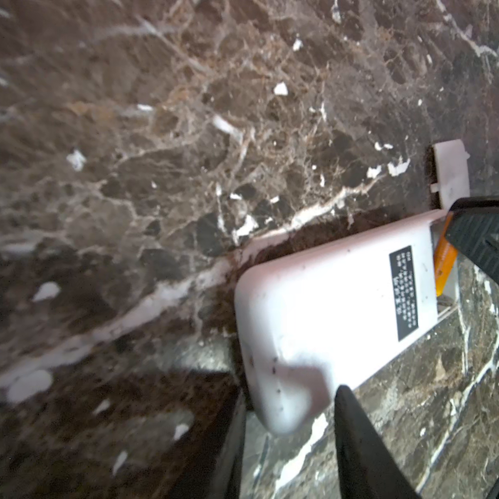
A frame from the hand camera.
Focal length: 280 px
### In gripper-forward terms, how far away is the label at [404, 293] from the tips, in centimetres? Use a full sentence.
Counting only the direction the gripper points, the label at [404, 293] is ahead of the jaw tips by 3.8 cm.

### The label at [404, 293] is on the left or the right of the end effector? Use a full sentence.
From the hand's current position, the label at [404, 293] is to the right.

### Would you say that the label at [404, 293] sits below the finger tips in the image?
No.

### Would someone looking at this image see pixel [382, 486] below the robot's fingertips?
Yes.

